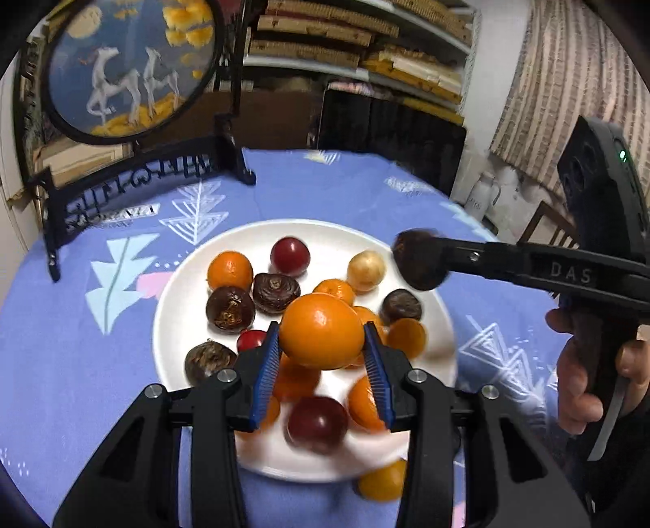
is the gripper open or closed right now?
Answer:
partly open
What's the camera depth reading for the plate near (182, 309), in m? Tell me briefly.
Answer:
Approximately 0.187 meters.
What is the depth value of the spot at pixel (181, 150), in m? Tell me briefly.
Answer:
Roughly 0.350 meters.
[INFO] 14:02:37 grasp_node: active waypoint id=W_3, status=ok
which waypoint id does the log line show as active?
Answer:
W_3
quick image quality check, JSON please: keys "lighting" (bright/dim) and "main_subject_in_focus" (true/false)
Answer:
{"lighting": "bright", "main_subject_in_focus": true}
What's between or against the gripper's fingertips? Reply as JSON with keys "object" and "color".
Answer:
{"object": "round citrus fruit", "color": "orange"}
Compare the depth of the spot at pixel (243, 249) and the spot at pixel (384, 378); which is closer to the camera? Answer in a sentence.
Answer:
Pretty sure it's the spot at pixel (384, 378).
